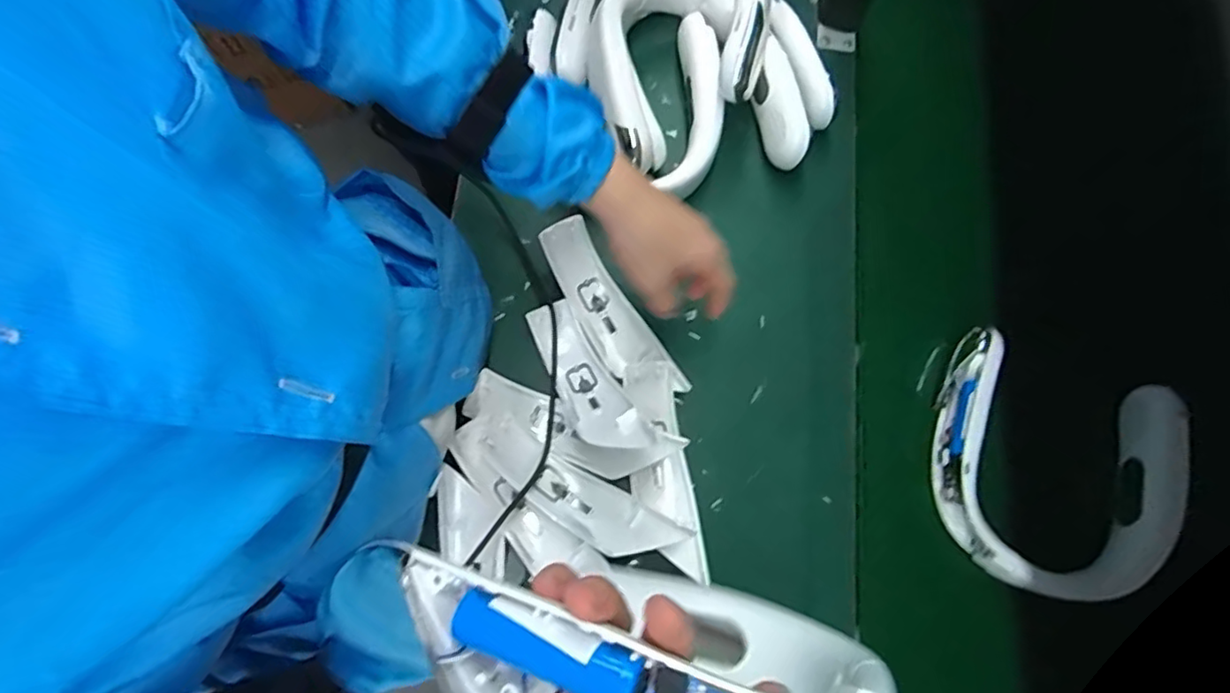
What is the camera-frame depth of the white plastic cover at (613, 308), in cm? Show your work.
Edge pixels: (564, 218), (677, 392)
Physical size parallel to the image plane: about 18.2 cm
Apparent size = sqrt((677 - 564)^2 + (392 - 218)^2) = 207 px
Focal length: about 610 px
Depth = focal length * physical size / apparent size = 610 * 18.2 / 207 = 53.6 cm
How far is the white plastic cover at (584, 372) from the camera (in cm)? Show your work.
Edge pixels: (531, 310), (634, 449)
Physical size parallel to the image plane: about 14.5 cm
Apparent size = sqrt((634 - 531)^2 + (449 - 310)^2) = 173 px
Depth = focal length * physical size / apparent size = 610 * 14.5 / 173 = 51.1 cm
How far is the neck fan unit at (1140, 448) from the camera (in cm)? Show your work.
Edge pixels: (995, 328), (995, 578)
Physical size parallel to the image plane: about 21.2 cm
Apparent size = 578 - 328 = 250 px
Depth = focal length * physical size / apparent size = 610 * 21.2 / 250 = 51.7 cm
